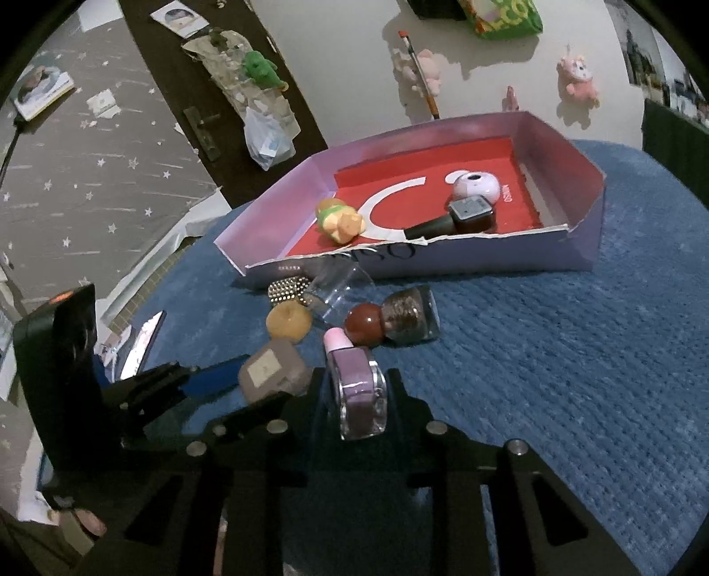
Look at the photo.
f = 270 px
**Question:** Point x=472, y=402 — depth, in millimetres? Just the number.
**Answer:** 119

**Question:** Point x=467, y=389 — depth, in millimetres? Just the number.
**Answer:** 125

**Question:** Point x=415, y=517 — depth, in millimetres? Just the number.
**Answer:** 91

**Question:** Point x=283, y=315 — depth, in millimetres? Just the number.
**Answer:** 199

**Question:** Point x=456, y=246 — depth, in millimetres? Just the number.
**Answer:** 150

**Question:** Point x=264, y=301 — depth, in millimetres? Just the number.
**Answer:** 257

